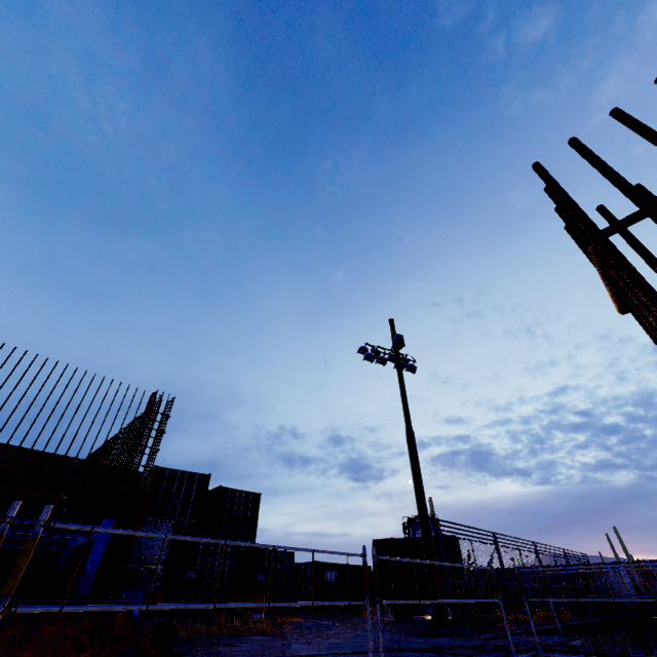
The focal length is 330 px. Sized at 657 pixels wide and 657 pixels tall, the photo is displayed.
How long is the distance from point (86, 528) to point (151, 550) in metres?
10.2

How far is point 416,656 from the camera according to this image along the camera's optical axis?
5.55m

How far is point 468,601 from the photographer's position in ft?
18.8

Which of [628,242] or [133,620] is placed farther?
[133,620]

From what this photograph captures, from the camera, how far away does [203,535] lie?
1568 centimetres

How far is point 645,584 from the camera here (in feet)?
58.7

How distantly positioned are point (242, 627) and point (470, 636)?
623 cm

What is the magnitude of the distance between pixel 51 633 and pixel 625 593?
87.9ft

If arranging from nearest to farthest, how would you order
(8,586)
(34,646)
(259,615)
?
(8,586) < (34,646) < (259,615)

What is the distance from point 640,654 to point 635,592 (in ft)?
61.4

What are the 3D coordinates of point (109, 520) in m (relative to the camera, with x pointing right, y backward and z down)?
(-3.81, -5.70, 3.34)

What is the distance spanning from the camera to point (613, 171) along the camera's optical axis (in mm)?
1178

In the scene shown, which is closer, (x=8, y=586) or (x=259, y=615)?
(x=8, y=586)

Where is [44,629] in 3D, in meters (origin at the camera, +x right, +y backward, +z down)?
(-3.51, -4.07, 3.73)

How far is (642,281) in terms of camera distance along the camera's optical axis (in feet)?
3.16

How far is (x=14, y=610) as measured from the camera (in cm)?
223

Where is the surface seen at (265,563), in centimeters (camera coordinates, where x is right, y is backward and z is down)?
(-289, -1502, 1072)

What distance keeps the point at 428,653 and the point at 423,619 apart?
40.1 feet

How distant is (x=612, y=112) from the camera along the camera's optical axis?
1.29m

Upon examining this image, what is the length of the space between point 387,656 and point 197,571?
33.4 feet

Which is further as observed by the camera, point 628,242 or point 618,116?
point 628,242

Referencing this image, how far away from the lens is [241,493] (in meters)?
17.0

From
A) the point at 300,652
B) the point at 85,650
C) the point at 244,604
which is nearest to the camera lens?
the point at 244,604
